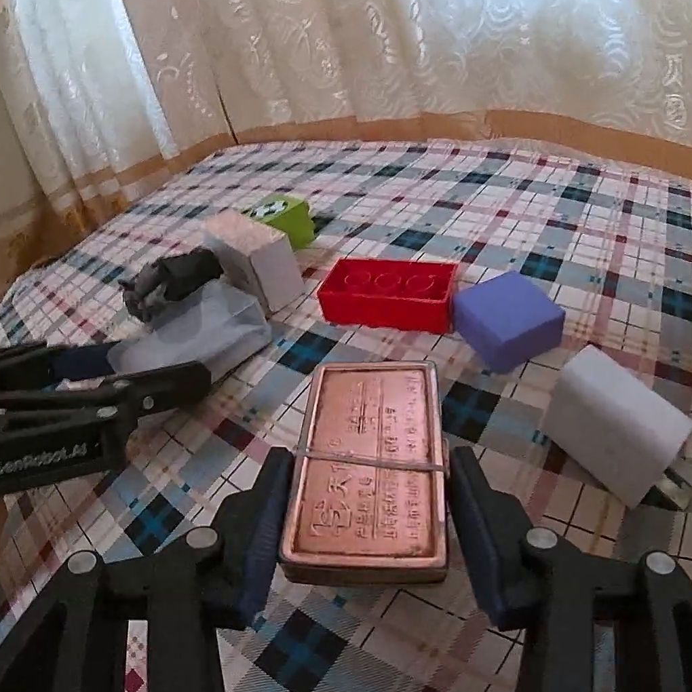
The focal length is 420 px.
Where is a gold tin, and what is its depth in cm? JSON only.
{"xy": [361, 524], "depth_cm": 9.9}
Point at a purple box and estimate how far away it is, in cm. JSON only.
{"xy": [504, 315], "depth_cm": 17.0}
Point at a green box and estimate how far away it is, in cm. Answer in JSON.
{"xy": [281, 212], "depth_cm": 26.2}
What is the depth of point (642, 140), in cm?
27.3
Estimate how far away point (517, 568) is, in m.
0.070
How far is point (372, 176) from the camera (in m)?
0.354
